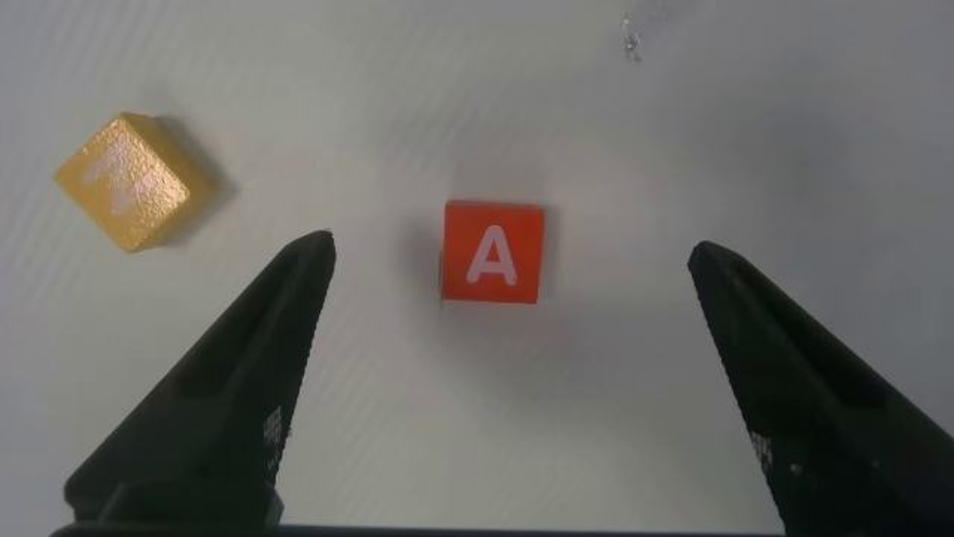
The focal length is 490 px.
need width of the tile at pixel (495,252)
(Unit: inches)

Just about 1.1 inches.

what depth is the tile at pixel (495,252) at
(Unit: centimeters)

Roughly 14.4 centimeters from the viewpoint.

